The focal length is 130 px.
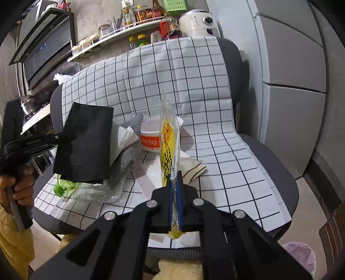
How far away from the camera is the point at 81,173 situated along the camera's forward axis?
196 mm

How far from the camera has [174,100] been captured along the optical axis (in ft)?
1.353

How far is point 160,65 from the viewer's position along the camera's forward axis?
378 millimetres

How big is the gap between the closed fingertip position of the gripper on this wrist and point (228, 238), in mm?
80

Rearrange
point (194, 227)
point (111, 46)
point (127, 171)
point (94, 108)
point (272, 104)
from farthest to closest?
point (111, 46), point (272, 104), point (127, 171), point (94, 108), point (194, 227)

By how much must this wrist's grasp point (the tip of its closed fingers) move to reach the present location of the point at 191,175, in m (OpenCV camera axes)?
(0.038, 0.026, 0.135)

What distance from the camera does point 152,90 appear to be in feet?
1.328

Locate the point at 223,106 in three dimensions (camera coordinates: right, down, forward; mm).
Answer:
(167, -126, 396)

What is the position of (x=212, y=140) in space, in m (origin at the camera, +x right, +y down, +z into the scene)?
(0.124, -0.014, 0.398)

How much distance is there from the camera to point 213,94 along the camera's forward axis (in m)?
0.388

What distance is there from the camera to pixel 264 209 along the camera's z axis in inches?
6.34

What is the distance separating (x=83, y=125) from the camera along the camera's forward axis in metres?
0.215

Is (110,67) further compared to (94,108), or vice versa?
(110,67)

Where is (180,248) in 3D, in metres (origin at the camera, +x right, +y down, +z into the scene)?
(0.013, 0.145, 0.146)

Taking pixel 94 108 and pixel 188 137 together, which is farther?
pixel 188 137

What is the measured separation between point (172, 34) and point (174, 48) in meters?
0.255

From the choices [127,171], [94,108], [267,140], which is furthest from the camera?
[267,140]

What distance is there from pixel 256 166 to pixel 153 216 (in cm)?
26.6

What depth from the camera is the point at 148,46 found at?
1.219 ft

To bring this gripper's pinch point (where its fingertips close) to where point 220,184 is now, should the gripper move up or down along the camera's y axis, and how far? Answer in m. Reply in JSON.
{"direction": "down", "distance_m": 0.040}

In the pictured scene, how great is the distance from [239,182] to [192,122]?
0.263 metres

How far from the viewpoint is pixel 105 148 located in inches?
9.50

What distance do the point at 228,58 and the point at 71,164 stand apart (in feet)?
1.690

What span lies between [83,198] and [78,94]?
40.6 centimetres

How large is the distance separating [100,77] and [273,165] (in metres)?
0.588

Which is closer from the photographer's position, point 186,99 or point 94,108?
point 94,108

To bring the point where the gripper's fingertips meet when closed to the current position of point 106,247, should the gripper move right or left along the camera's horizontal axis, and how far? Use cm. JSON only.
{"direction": "left", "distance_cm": 3.2}
